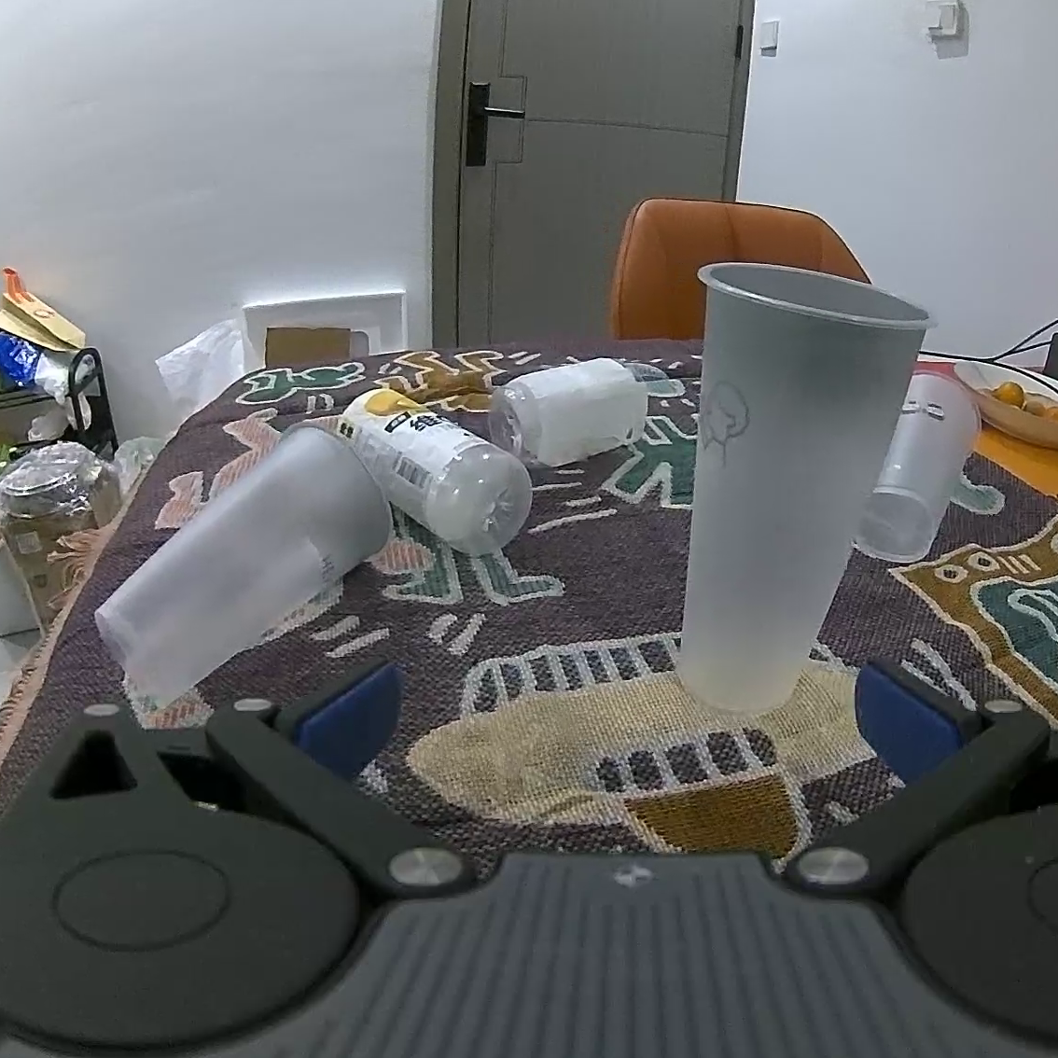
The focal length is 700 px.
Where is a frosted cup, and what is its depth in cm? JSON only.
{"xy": [251, 546], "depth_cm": 28.4}
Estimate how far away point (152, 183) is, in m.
1.335
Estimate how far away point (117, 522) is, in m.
0.392
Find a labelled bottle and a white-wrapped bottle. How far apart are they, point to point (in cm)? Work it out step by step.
Labelled bottle: pixel (442, 471), depth ≈ 36.0 cm
White-wrapped bottle: pixel (573, 410), depth ≈ 46.0 cm
Difference in the image plane ≈ 7.6 cm
Depth difference = 46.0 - 36.0 = 10.0 cm
Distance = √(difference in the image plane² + depth difference²) = √(7.6² + 10.0²) = 12.6 cm
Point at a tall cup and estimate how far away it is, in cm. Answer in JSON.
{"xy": [792, 480], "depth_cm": 23.0}
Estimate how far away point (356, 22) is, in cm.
133.9
